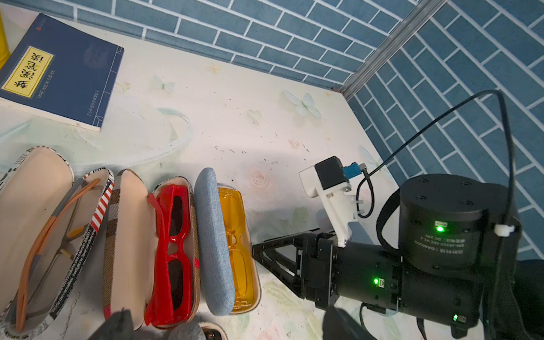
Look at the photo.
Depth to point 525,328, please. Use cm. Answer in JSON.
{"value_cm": 21.9}
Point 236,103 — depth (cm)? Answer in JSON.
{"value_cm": 53.2}
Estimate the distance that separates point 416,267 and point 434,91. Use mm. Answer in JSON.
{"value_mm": 633}
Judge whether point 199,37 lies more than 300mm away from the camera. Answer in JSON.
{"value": true}
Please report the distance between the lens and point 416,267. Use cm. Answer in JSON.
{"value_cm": 22.8}
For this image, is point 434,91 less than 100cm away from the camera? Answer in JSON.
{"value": true}
